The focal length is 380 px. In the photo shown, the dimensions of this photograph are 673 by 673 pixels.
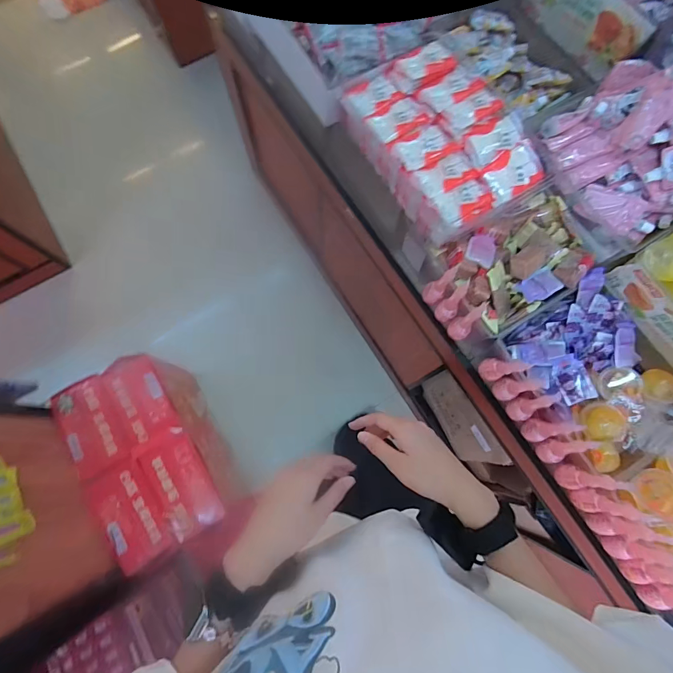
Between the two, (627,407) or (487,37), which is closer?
(627,407)

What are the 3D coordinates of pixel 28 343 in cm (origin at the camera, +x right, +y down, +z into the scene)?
(-141.5, 3.0, 172.8)

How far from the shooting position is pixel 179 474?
1047 millimetres

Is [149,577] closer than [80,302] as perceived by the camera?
Yes

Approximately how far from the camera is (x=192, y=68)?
2326 millimetres

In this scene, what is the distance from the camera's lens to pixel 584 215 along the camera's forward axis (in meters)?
0.678

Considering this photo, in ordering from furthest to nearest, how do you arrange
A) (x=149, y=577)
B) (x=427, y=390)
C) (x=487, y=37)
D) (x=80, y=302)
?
(x=80, y=302)
(x=427, y=390)
(x=149, y=577)
(x=487, y=37)

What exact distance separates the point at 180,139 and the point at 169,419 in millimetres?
2111

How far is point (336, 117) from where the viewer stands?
0.757 m

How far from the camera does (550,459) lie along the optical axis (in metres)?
0.684

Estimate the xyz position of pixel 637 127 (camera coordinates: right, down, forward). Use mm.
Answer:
(490, -341, 612)

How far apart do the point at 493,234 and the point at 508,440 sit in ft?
1.414

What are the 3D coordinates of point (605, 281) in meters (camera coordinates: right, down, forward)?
(0.515, -0.104, 0.720)

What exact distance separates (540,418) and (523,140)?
0.499m

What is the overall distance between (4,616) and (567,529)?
1.068 metres

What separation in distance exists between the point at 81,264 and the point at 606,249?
94.30 inches

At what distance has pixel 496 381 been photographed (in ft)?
2.392

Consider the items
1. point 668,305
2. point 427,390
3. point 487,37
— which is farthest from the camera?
point 427,390

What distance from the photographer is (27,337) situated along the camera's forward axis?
1.715 metres

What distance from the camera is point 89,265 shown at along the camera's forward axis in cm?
214.0

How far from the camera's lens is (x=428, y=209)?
2.140ft

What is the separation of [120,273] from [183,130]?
1030 millimetres

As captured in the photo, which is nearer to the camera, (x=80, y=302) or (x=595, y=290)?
(x=595, y=290)
